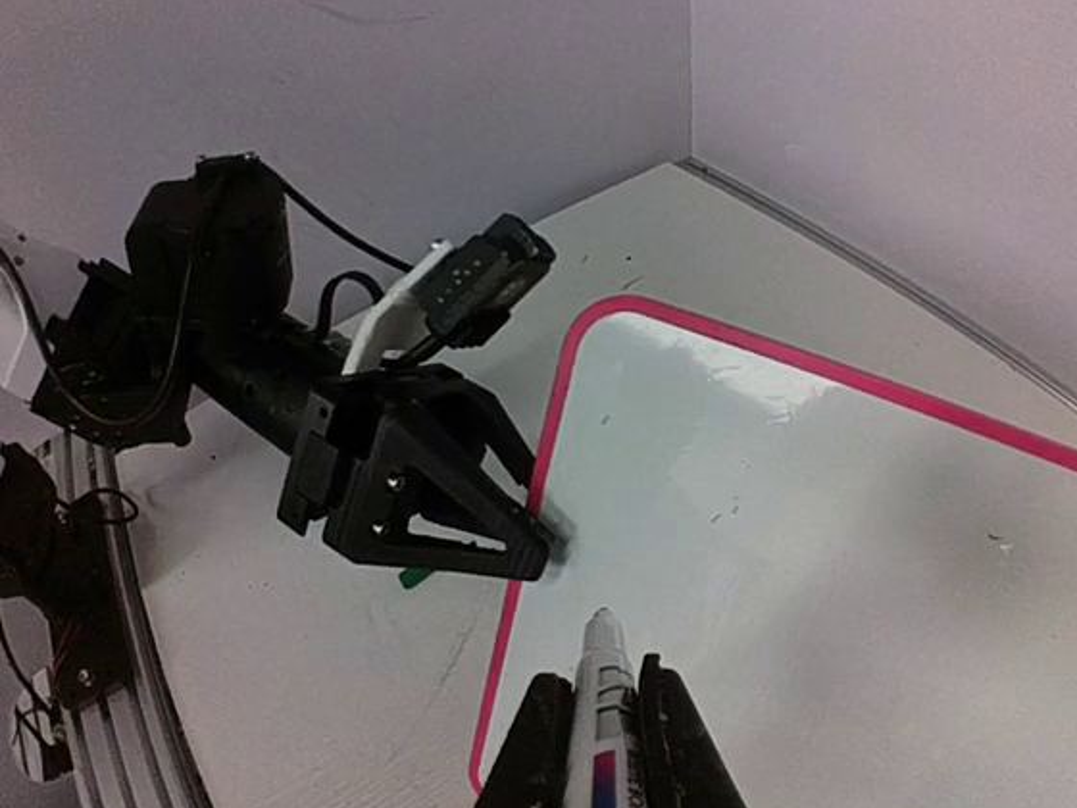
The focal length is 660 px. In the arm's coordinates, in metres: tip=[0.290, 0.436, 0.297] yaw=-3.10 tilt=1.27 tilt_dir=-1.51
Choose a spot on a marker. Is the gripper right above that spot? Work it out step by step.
Marker: at (604, 789)
Going straight down, the gripper lands at: (616, 698)
Error right in the picture ≈ -0.001 m
Error up in the picture ≈ -0.019 m
Picture right, in the arm's axes = (cos(yaw), sin(yaw)) = (cos(-3.10), sin(-3.10)) = (-0.999, -0.042)
Picture up, in the arm's axes = (-sin(yaw), cos(yaw)) = (0.042, -0.999)
Move = error right × picture right + error up × picture up = -0.001 × (-0.999, -0.042) + (-0.019) × (0.042, -0.999) = (0.000, 0.019) m
New position = tip + move = (0.290, 0.436) + (0.000, 0.019) = (0.290, 0.455) m
Length of the move = √(0.000² + 0.019²) = 0.019 m
Lined up (within 0.02 m)? 0.019 < 0.02, so yes
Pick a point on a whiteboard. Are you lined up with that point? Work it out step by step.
Whiteboard: at (926, 614)
Going straight down, the gripper lands at: (616, 698)
Error right in the picture ≈ 0.097 m
Error up in the picture ≈ 0.047 m
Picture right, in the arm's axes = (cos(yaw), sin(yaw)) = (cos(-3.10), sin(-3.10)) = (-0.999, -0.042)
Picture up, in the arm's axes = (-sin(yaw), cos(yaw)) = (0.042, -0.999)
Move = error right × picture right + error up × picture up = 0.097 × (-0.999, -0.042) + 0.047 × (0.042, -0.999) = (-0.095, -0.051) m
New position = tip + move = (0.290, 0.436) + (-0.095, -0.051) = (0.195, 0.385) m
Length of the move = √((-0.095)² + (-0.051)²) = 0.108 m
Lined up (within 0.02 m)? 0.108 ≥ 0.02, so no
